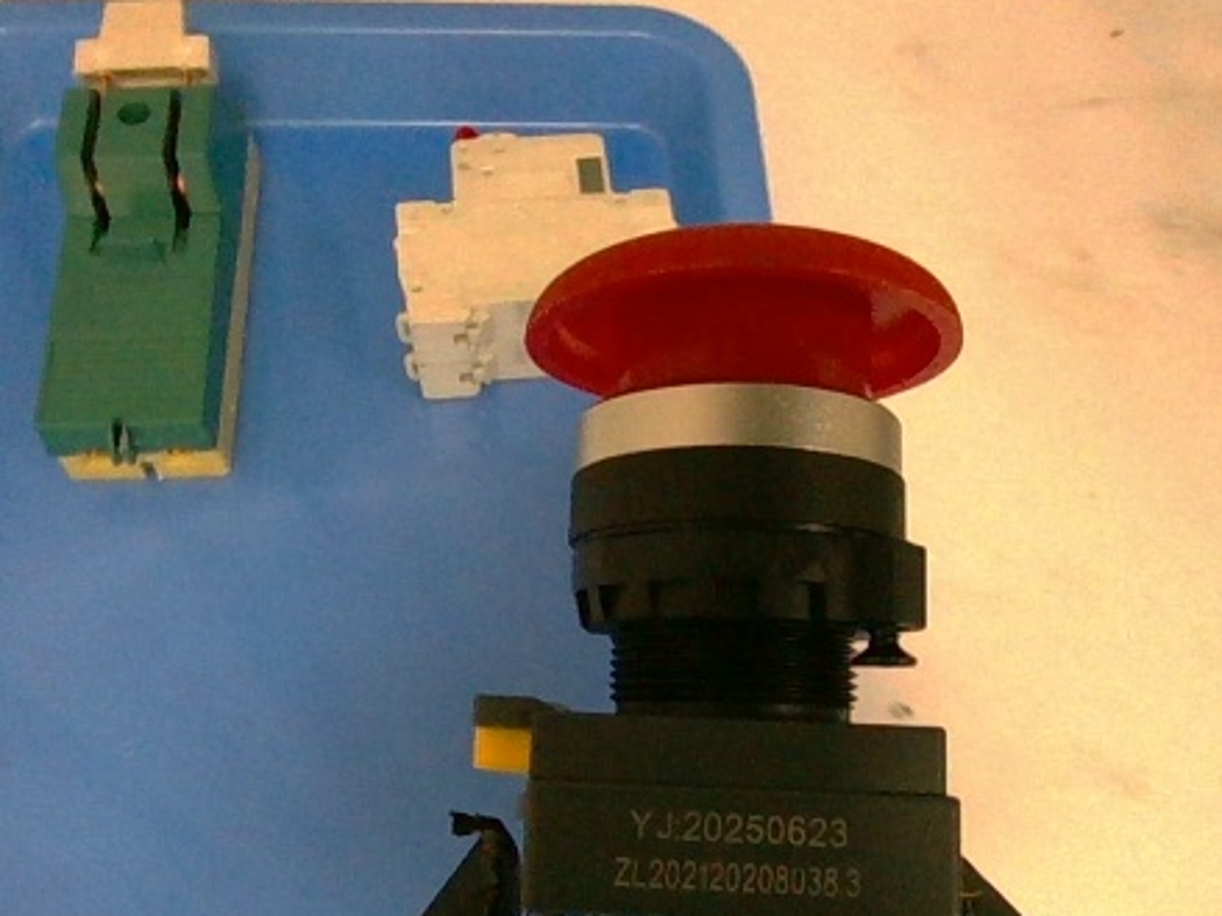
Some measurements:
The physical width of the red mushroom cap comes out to 0.5 inches.
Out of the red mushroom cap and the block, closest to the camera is the red mushroom cap.
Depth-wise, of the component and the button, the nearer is the button.
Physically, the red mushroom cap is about 1.3 inches in length.
